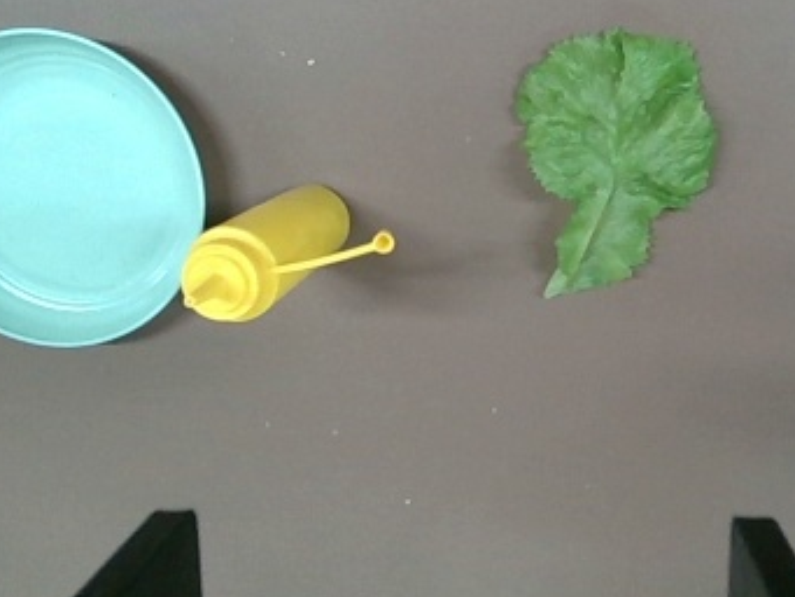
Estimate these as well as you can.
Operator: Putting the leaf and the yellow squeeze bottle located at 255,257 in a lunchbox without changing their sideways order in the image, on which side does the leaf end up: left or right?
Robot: right
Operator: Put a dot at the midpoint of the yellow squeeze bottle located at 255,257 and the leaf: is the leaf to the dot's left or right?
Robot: right
